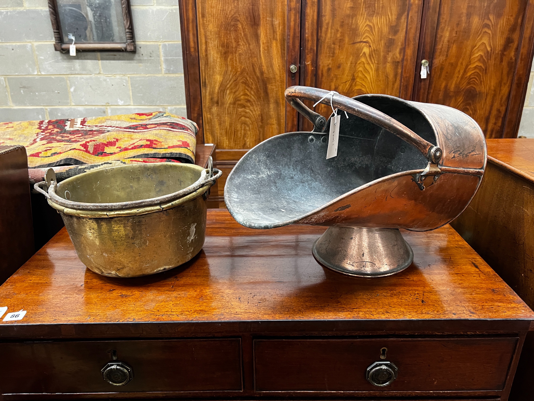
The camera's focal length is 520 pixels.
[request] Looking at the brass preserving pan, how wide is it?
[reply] That'd be about 24.0 cm.
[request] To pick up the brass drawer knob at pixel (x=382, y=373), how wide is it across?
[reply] roughly 5.5 cm
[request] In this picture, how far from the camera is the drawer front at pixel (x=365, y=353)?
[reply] 86.1 cm, roughly.
